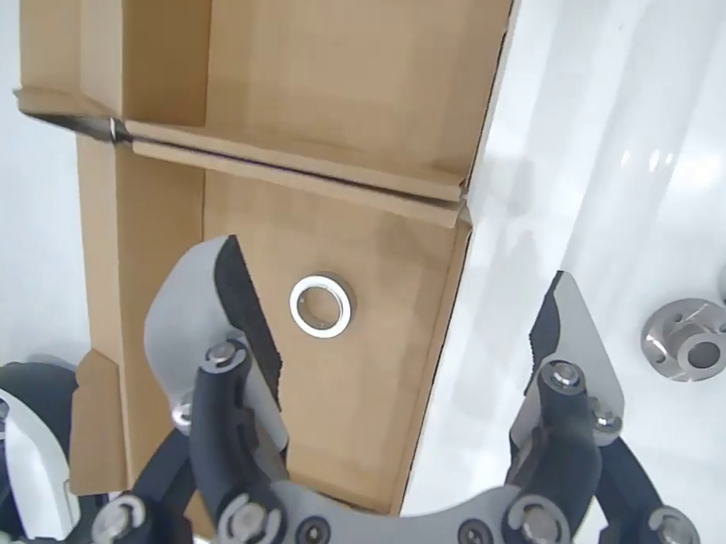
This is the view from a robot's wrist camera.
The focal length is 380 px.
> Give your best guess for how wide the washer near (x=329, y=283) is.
50 millimetres
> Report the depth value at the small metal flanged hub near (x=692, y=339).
223 millimetres
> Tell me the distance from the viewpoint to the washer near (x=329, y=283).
280 millimetres
